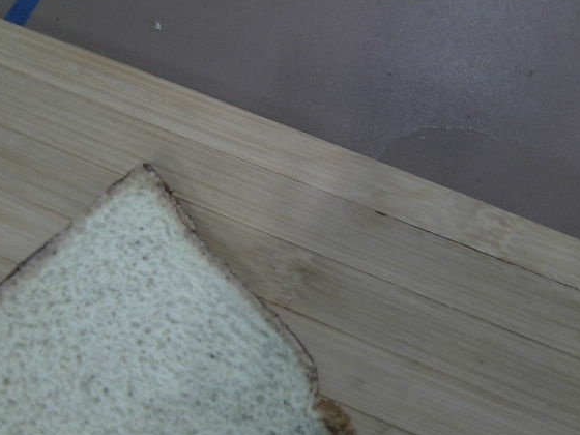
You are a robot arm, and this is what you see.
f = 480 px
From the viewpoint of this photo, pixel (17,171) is 18.3 centimeters away.
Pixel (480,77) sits 20.6 centimeters from the camera.
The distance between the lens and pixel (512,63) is 20.7 centimeters.
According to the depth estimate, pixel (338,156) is 18.3 centimeters from the camera.
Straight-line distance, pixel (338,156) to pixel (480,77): 7.7 centimeters.
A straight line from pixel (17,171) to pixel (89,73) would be 4.8 centimeters long.
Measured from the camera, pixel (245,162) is 18.3 centimeters away.
